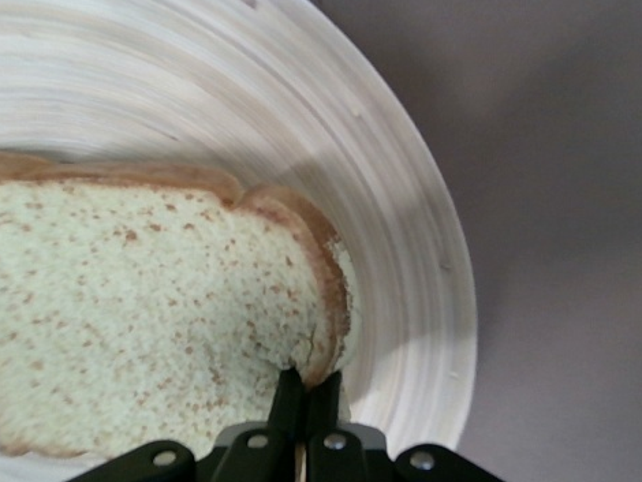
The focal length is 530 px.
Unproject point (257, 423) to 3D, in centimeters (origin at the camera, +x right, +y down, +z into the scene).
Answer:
(-1.5, 4.4, 13.0)

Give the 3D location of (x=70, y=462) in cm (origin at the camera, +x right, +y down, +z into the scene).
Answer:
(-10.1, 8.9, 22.4)

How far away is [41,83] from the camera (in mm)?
174

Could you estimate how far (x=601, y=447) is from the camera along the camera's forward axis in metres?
0.253

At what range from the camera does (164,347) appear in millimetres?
164

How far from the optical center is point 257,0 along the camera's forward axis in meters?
0.149

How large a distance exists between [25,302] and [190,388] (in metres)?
0.058

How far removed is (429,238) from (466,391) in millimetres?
60

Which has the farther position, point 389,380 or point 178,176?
point 389,380

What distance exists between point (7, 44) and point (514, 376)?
23.4 cm

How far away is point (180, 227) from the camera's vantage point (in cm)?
14.7

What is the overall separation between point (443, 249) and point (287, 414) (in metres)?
0.074

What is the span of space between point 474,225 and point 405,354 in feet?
0.202

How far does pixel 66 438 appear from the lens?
0.605 ft

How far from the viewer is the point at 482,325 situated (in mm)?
229

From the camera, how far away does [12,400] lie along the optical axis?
18.1 centimetres

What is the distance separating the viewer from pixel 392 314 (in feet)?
0.603

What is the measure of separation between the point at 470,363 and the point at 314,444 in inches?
3.41

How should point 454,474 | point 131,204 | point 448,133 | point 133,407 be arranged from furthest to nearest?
point 448,133
point 133,407
point 131,204
point 454,474

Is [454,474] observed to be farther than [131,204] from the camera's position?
No

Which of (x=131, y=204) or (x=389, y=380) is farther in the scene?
(x=389, y=380)

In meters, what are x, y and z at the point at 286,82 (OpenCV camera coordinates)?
(-0.011, -0.049, 0.161)

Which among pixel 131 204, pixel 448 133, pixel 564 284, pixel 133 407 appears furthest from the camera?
pixel 564 284
